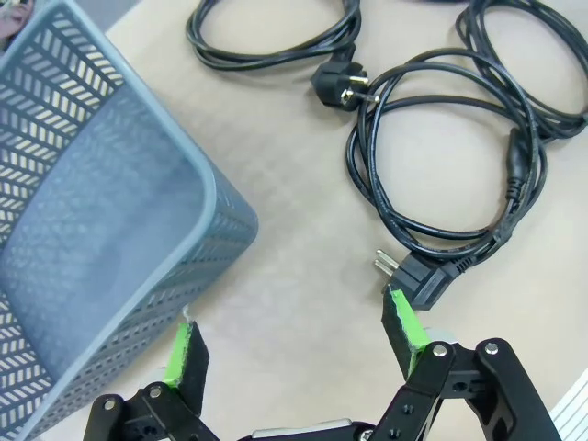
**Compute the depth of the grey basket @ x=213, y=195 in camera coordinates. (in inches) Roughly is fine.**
5 inches

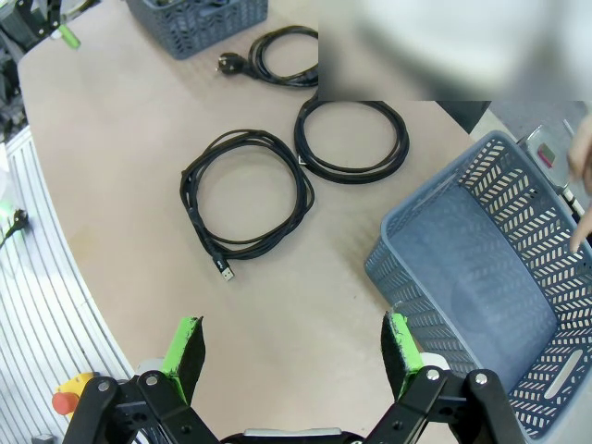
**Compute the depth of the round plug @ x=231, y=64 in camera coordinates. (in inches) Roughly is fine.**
19 inches

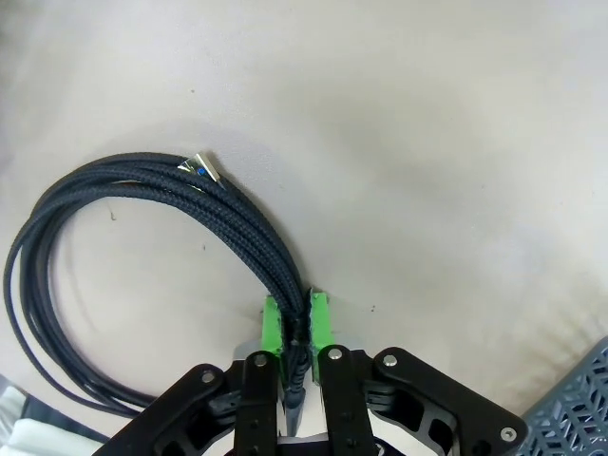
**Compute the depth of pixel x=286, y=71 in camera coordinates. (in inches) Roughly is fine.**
4 inches

